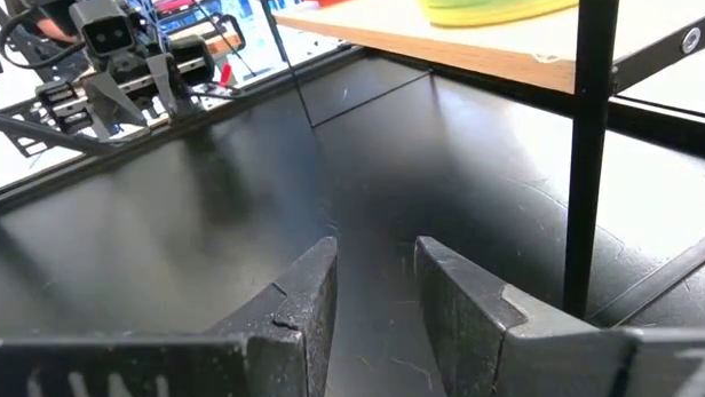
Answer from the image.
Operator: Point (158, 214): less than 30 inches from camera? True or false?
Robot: true
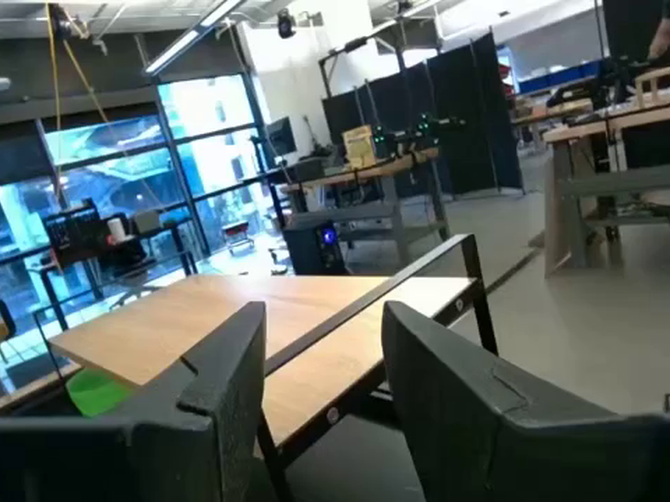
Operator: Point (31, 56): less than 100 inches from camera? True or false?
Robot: false
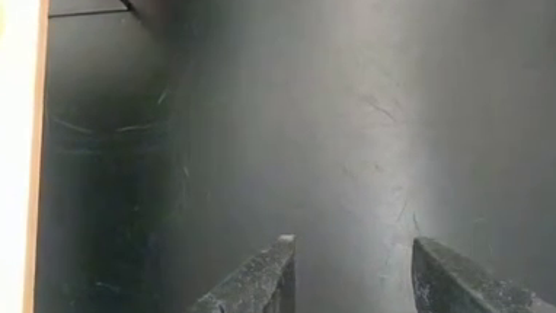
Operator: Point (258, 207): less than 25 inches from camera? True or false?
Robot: true
